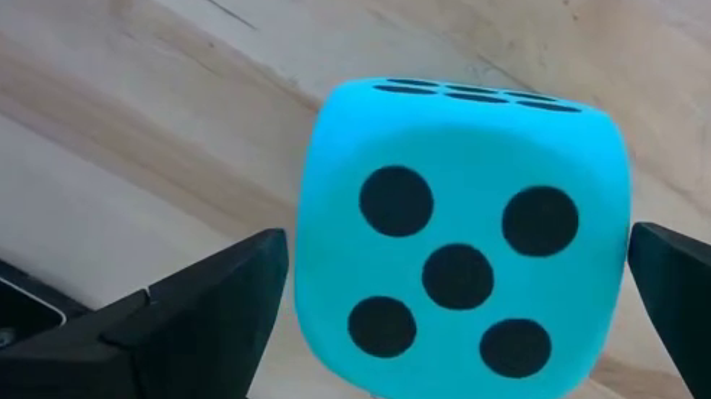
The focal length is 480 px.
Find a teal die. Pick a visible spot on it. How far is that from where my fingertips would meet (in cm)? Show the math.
Where the fingertips would meet: pixel (472, 253), depth ≈ 10.9 cm
Teal die: pixel (457, 247), depth ≈ 10.7 cm
Ahead = object depth - fingertip depth = 10.7 - 10.9 = -0.2 cm
Right of the fingertips ≈ -0.4 cm
Down from the fingertips ≈ -0.2 cm
Straight-line distance = √(ahead² + right² + down²) = √((-0.2)² + (-0.4)² + (-0.2)²) = 0.5 cm
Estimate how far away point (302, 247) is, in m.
0.11
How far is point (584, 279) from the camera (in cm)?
10.8
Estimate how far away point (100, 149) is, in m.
0.20
